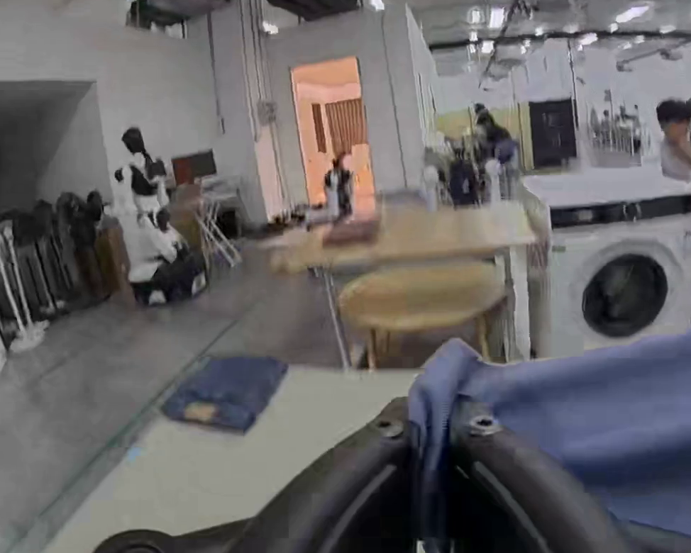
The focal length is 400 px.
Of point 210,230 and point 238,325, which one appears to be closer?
point 238,325

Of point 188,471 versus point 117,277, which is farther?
point 117,277

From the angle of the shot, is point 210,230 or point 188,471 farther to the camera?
point 210,230

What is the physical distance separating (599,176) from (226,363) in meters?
1.574

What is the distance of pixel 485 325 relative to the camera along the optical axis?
1.536m

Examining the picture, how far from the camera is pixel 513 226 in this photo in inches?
55.35

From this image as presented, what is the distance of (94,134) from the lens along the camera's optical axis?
397.3 centimetres

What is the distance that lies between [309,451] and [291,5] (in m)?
5.592

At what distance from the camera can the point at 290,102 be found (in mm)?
5939

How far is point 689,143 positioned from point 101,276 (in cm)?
530.0

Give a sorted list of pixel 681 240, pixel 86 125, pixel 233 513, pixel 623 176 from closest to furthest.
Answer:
pixel 233 513
pixel 681 240
pixel 623 176
pixel 86 125

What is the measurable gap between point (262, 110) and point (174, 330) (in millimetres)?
4083

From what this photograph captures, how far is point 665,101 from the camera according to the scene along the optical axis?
1683mm

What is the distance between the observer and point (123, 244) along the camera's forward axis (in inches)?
171.35

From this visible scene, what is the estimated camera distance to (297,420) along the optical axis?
87.2 cm

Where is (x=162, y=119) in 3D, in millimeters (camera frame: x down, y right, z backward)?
(-1955, -2503, -4791)

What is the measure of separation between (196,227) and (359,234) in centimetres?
324.0

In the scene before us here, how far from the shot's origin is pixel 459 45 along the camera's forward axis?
645.6cm

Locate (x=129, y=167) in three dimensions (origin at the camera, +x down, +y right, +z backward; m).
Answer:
(-0.846, -1.872, -3.094)

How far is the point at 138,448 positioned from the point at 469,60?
25.266 ft

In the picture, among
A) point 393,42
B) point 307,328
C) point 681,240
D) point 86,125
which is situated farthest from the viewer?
point 393,42

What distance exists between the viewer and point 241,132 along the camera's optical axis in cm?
562.1

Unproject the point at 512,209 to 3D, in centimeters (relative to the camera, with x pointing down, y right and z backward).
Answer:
(-28.6, 72.4, -163.5)
